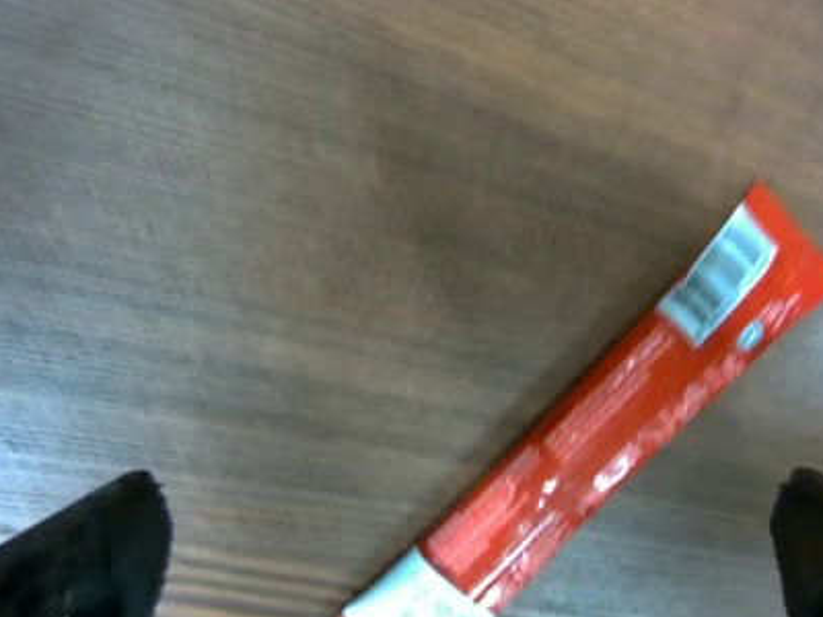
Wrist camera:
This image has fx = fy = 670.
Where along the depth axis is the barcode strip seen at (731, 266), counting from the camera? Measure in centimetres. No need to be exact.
Estimated at 16 centimetres.
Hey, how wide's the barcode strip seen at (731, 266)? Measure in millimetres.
13 millimetres or so.
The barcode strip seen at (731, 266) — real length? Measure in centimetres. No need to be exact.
I'd say 3 centimetres.
